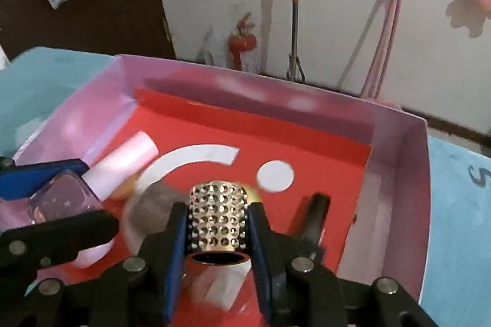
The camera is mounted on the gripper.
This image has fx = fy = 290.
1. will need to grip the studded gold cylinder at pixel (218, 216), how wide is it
2.3 cm
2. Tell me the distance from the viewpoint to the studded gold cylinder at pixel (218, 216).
10.6 cm
